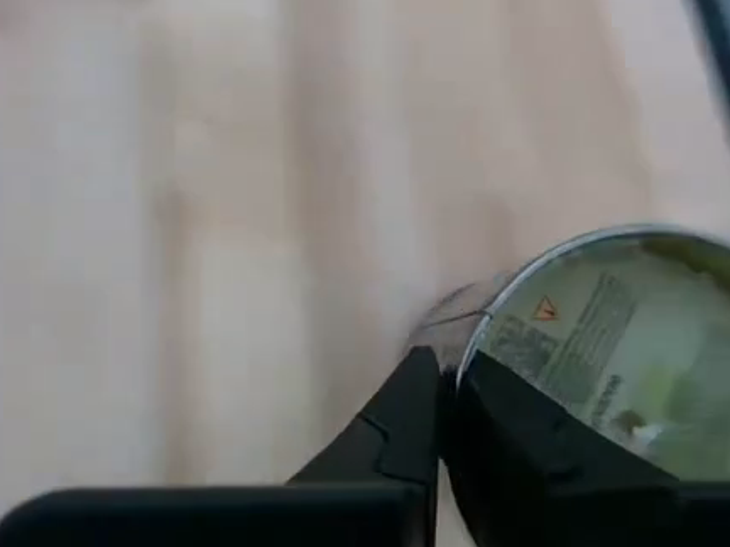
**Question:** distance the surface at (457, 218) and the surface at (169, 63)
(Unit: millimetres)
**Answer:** 120 mm.

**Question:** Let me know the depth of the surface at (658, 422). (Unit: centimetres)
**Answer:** 11.9 cm.

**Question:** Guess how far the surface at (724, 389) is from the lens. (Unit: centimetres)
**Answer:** 12.0 cm.

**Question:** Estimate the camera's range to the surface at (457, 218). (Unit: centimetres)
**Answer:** 20.0 cm.

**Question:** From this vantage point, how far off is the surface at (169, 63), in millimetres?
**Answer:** 202 mm.

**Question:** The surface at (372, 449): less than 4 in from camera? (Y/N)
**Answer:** Y.

